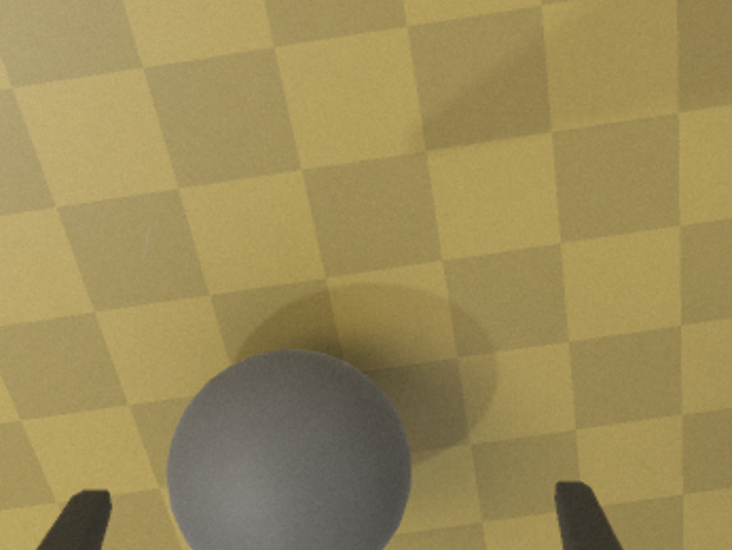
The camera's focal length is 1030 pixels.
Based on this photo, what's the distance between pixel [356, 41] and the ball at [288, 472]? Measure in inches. Somewhere around 4 in.
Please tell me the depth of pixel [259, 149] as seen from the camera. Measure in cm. It's 23 cm away.
